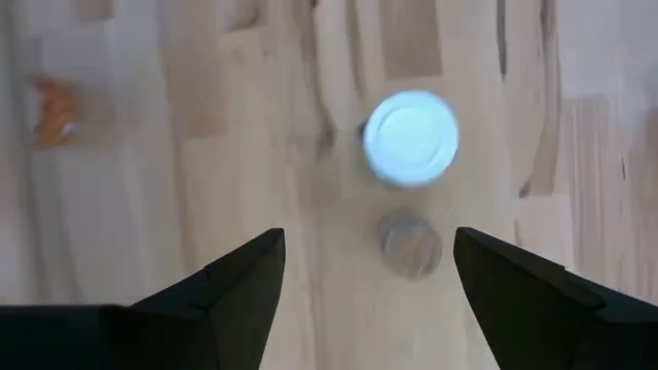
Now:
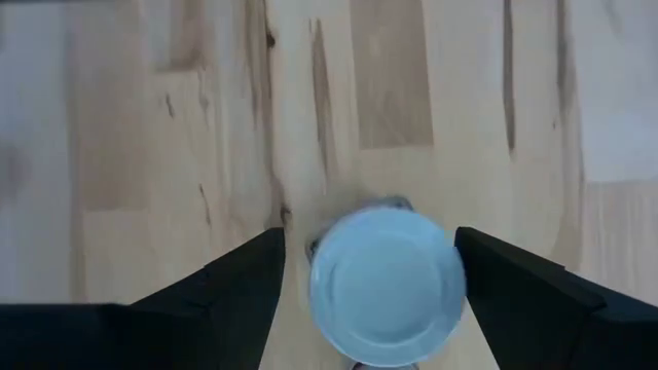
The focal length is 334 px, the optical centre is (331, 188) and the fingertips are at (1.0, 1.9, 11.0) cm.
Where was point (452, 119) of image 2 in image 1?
[457, 52]
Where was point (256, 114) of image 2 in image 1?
[305, 56]
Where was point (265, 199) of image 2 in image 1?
[316, 122]
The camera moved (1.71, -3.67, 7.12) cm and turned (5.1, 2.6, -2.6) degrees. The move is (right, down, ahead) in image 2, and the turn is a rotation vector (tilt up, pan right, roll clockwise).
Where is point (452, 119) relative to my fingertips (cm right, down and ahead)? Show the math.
Same point in image 1: (457, 52)
Lens distortion: small
With the camera's turn undone = (457, 52) rotated by (-5.1, -2.6, 2.6) degrees = (442, 93)
Disparity in y = 93 − 119 = -26 px
Pixels from centre = 93 − 188 = -95 px
Depth = (focal length × move down − pixels from centre × move ahead) ÷ disparity = (334 × (-3.67) − (-95) × 7.12) ÷ (-26) = (-1225.78 − (-676.4)) ÷ (-26) = -549.38 ÷ (-26) = 21.1 cm
Right of the camera = (x − centre x) × depth ÷ focal length = (452 − 331) × 21.1 ÷ 334 = 7.6 cm
Down from the camera = (y − centre y) × depth ÷ focal length = (119 − 188) × 21.1 ÷ 334 = -4.4 cm
Offset = (right, down, depth) − fingertips = (7.6, -4.4, 21.1) − (1.0, 1.9, 11.0) = (6.6, -6.3, 10.1) cm
If I closed now, would that point be between the fingertips? no
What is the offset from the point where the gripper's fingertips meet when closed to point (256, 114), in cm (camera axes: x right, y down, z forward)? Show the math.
Same point in image 1: (305, 56)
Lens distortion: small
With the camera's turn undone = (305, 56) rotated by (-5.1, -2.6, 2.6) degrees = (296, 87)
Disparity in x = 296 − 256 = 40 px
Pixels from centre = 296 − 331 = -35 px
Depth = (focal length × move right − pixels from centre × move ahead) ÷ disparity = (334 × 1.71 − (-35) × 7.12) ÷ 40 = (571.14 − (-249.2)) ÷ 40 = 820.34 ÷ 40 = 20.5 cm
Right of the camera = (x − centre x) × depth ÷ focal length = (256 − 331) × 20.5 ÷ 334 = -4.6 cm
Down from the camera = (y − centre y) × depth ÷ focal length = (114 − 188) × 20.5 ÷ 334 = -4.5 cm
Offset = (right, down, depth) − fingertips = (-4.6, -4.5, 20.5) − (1.0, 1.9, 11.0) = (-5.6, -6.4, 9.5) cm
If I closed now, would that point be between the fingertips? no
